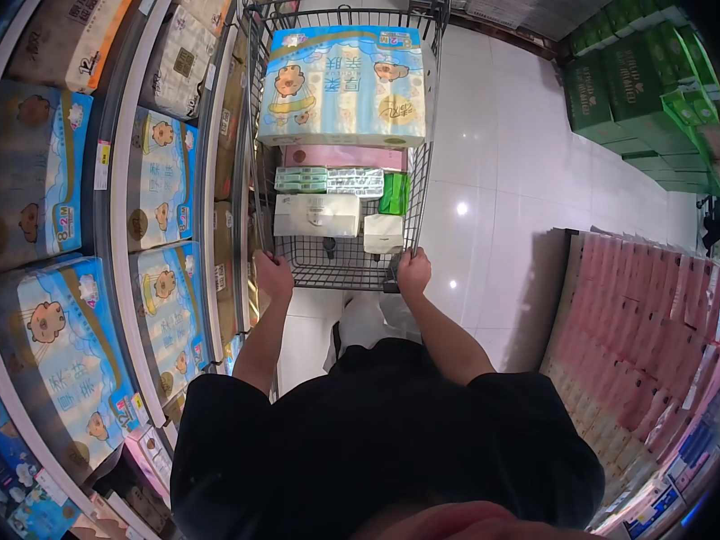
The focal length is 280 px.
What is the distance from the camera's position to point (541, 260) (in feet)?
4.450

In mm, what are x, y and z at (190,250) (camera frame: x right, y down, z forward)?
(-494, -56, 704)

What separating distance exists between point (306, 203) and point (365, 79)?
33.1cm

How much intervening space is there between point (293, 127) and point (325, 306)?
3.605 ft

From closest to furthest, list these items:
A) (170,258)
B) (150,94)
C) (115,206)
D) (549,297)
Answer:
1. (115,206)
2. (150,94)
3. (170,258)
4. (549,297)

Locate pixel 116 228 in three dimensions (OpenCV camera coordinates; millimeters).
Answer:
(-457, -79, 369)

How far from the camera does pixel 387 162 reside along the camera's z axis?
2.342 ft

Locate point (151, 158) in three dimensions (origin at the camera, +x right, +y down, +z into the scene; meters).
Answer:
(-0.496, -0.270, 0.485)

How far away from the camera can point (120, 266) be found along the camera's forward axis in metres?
0.389

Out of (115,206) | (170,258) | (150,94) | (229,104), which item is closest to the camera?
(115,206)

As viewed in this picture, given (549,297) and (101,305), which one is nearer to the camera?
(101,305)

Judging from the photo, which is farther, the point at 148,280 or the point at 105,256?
the point at 148,280

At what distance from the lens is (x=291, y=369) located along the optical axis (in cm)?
146.5

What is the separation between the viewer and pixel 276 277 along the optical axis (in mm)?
613

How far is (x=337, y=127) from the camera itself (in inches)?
20.13

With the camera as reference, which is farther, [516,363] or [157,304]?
[516,363]

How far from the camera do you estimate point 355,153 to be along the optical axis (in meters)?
0.718

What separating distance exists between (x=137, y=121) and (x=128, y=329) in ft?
1.500

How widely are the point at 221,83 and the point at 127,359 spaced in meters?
0.807

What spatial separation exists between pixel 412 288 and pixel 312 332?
40.25 inches

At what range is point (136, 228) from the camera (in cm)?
47.7

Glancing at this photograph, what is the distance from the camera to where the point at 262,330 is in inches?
19.11

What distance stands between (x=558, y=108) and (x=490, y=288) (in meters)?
1.197
